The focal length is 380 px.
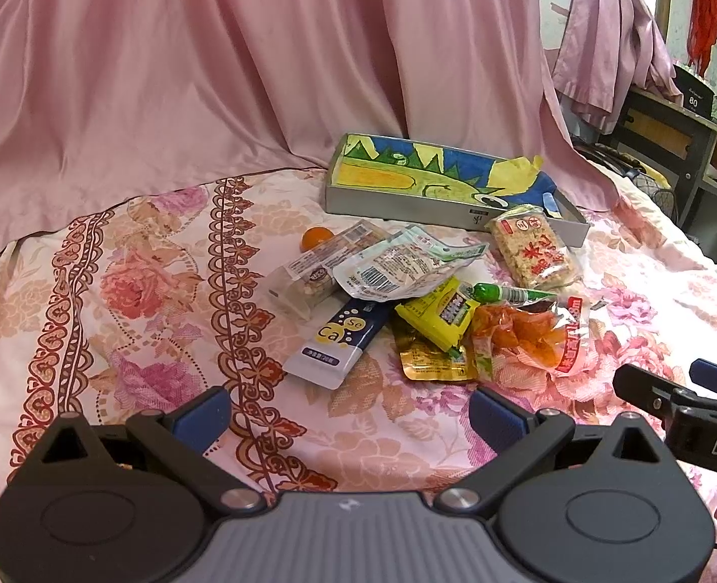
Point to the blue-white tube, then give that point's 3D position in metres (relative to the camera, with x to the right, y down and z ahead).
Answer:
(333, 343), at (-0.018, 0.037, 0.262)

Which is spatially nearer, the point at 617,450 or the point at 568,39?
the point at 617,450

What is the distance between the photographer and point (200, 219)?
386 millimetres

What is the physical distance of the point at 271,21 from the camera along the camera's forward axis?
0.431m

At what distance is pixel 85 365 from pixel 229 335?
0.386 ft

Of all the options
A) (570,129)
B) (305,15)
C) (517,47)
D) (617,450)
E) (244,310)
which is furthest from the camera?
(570,129)

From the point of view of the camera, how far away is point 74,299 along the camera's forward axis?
0.841 feet

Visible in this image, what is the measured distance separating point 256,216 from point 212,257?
92 millimetres

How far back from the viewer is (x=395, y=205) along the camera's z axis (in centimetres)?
42.8

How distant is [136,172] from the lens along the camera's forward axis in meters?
0.440

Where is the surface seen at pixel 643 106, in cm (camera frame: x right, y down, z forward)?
(79.7, -52.1, 71.1)

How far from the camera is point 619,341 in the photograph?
0.325 meters

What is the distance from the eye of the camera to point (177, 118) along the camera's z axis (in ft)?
1.611

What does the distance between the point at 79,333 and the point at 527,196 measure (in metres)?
0.633

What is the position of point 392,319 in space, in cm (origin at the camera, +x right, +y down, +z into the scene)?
(2.8, 2.3, 30.4)

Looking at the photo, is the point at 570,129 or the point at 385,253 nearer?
the point at 385,253

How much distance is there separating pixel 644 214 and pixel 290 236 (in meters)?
0.567

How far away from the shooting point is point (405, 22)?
1.523 feet
